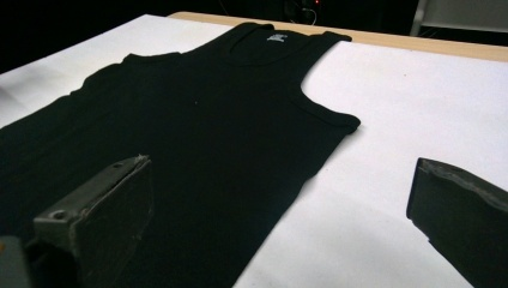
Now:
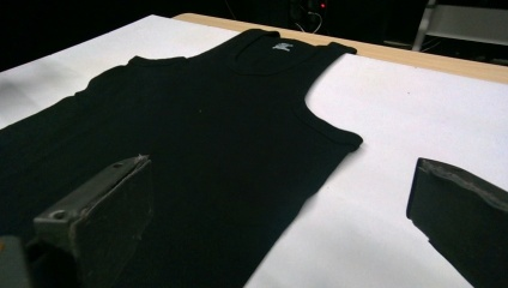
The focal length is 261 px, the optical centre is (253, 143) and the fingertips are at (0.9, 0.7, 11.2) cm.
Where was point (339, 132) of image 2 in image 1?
[336, 115]
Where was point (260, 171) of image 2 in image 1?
[258, 156]
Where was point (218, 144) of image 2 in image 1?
[215, 134]
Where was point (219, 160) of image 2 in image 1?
[217, 149]
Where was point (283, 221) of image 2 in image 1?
[282, 204]
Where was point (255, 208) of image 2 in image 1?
[254, 193]
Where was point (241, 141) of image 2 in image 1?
[238, 129]
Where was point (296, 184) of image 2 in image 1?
[294, 167]
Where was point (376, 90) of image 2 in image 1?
[373, 74]
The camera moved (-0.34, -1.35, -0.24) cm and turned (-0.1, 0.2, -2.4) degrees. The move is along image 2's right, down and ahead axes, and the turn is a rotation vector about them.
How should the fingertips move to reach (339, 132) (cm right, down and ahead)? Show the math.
Same point in image 1: (336, 115)
Lens distortion: small
With the camera's turn undone = (336, 115) rotated by (0.1, -0.2, 2.4) degrees = (336, 118)
Parallax in y = 118 - 132 = -14 px
Pixels from centre = 118 - 143 = -25 px
Depth = (focal length · move down - pixels from centre · move ahead) / parallax = (261 · (-1.35) - (-25) · (-0.24)) / (-14) = (-352.35 - 6) / (-14) = -358.35 / (-14) = 25.6 cm
Right of the camera = (x - centre x) · depth / focal length = (339 - 253) · 25.6 / 261 = 8.4 cm
Down from the camera = (y - centre y) · depth / focal length = (132 - 143) · 25.6 / 261 = -1.1 cm
From the fingertips = (right, down, depth) - fingertips = (8.4, -1.1, 25.6) - (0.9, 0.7, 11.2) = (7.5, -1.8, 14.4) cm
If I closed now, would that point be between the fingertips? no
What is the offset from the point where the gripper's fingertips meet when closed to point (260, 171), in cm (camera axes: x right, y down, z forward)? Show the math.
Same point in image 1: (258, 156)
Lens distortion: small
With the camera's turn undone = (258, 156) rotated by (0.1, -0.2, 2.4) degrees = (257, 156)
Parallax in y = 156 - 171 = -15 px
Pixels from centre = 156 - 143 = 13 px
Depth = (focal length · move down - pixels from centre · move ahead) / parallax = (261 · (-1.35) - 13 · (-0.24)) / (-15) = (-352.35 - (-3.12)) / (-15) = -349.23 / (-15) = 23.3 cm
Right of the camera = (x - centre x) · depth / focal length = (260 - 253) · 23.3 / 261 = 0.6 cm
Down from the camera = (y - centre y) · depth / focal length = (171 - 143) · 23.3 / 261 = 2.5 cm
From the fingertips = (right, down, depth) - fingertips = (0.6, 2.5, 23.3) - (0.9, 0.7, 11.2) = (-0.3, 1.8, 12.1) cm
If I closed now, would that point be between the fingertips? no
